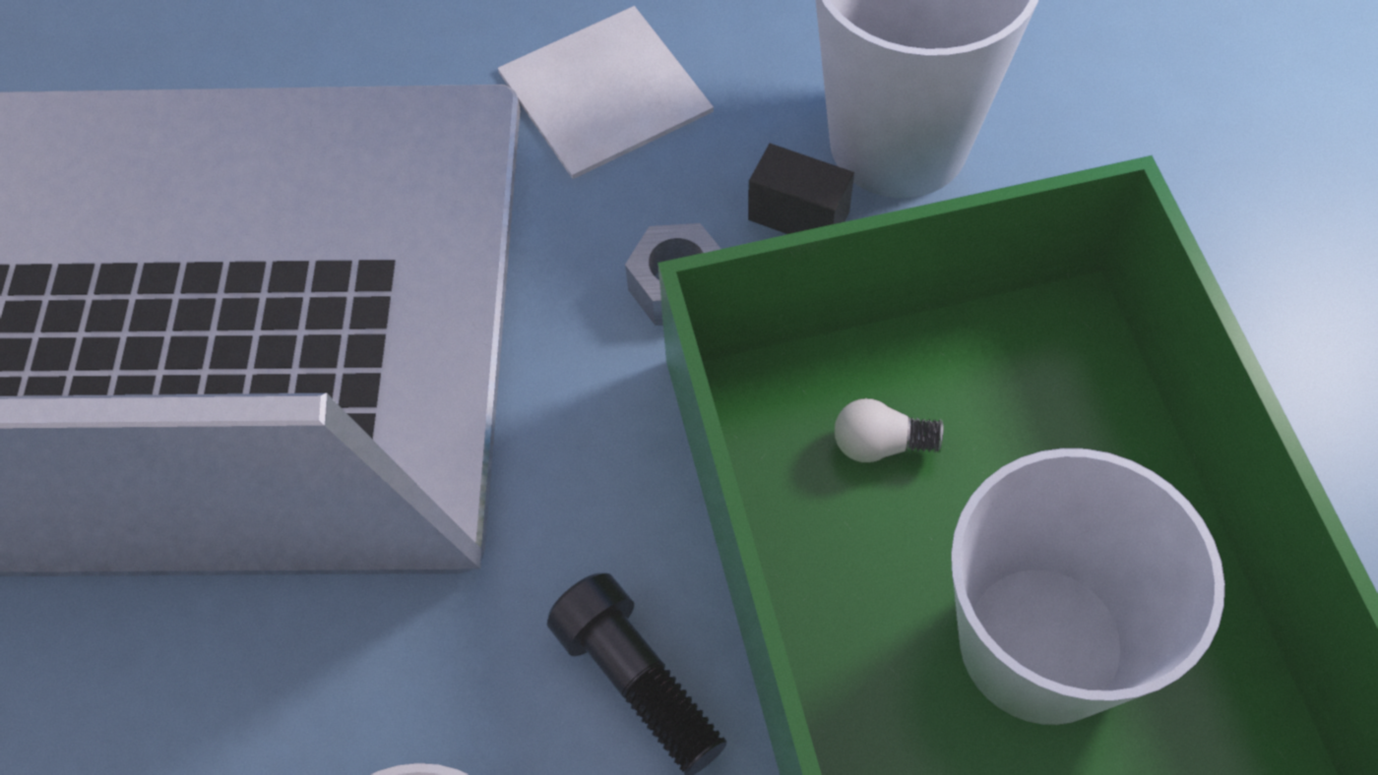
What does the tile near x=604, y=91 measure across?
A. 0.028m
B. 0.076m
C. 0.046m
D. 0.017m

B. 0.076m

Please tell me the depth of the cup near x=1081, y=584 as seen from the camera.
A. 0.538m
B. 0.906m
C. 1.526m

A. 0.538m

Work out how far the block near x=797, y=192 is from the camera's viewpoint.
A. 0.603m
B. 1.228m

A. 0.603m

Next: the bolt or the tile near x=604, y=91, which is closer to the camera?
A. the bolt
B. the tile

A. the bolt

